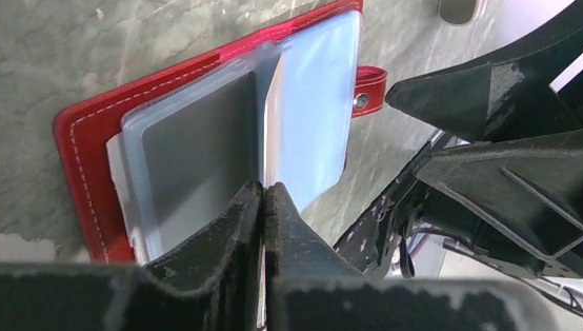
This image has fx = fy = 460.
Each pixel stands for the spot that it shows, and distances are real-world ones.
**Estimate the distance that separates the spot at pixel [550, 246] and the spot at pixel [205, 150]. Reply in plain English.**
The Euclidean distance from the spot at pixel [550, 246] to the spot at pixel [205, 150] measures 16.8cm.

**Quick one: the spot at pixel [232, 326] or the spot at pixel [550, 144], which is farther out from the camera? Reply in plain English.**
Measured from the camera, the farther of the spot at pixel [550, 144] and the spot at pixel [232, 326] is the spot at pixel [550, 144].

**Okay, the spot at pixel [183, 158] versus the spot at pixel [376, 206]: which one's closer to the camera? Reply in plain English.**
Of the spot at pixel [183, 158] and the spot at pixel [376, 206], the camera is closer to the spot at pixel [183, 158].

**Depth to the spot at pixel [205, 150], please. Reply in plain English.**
The scene depth at the spot at pixel [205, 150] is 15.6cm.

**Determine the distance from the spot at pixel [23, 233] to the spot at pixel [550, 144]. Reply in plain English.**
Measured point to point, the spot at pixel [23, 233] and the spot at pixel [550, 144] are 19.2cm apart.

